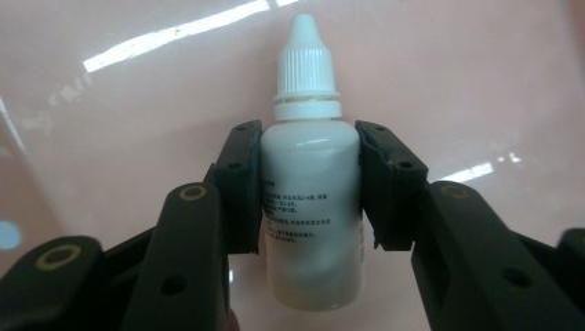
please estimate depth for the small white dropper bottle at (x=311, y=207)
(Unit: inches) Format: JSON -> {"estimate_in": 3.1}
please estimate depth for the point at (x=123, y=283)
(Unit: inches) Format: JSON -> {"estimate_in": 2.5}
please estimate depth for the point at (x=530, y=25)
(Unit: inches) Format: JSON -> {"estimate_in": 4.1}
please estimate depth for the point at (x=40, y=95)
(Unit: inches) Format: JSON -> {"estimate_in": 4.0}
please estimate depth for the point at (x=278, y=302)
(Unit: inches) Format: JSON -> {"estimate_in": 4.7}
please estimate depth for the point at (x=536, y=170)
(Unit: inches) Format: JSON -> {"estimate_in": 4.4}
